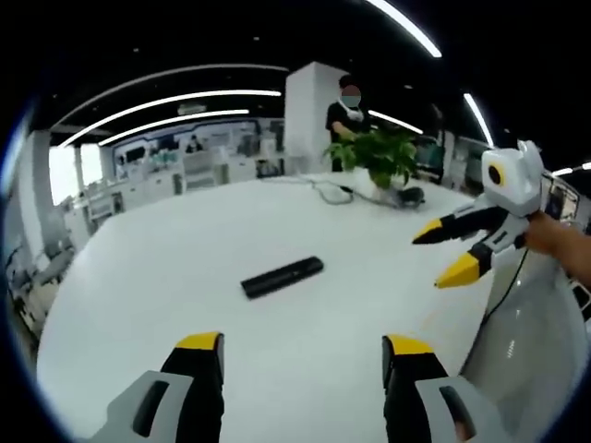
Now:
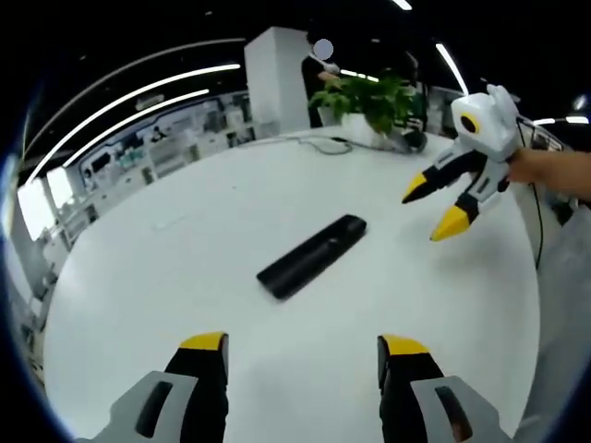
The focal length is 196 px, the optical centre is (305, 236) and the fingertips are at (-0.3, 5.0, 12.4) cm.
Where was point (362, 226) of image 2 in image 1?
[321, 266]
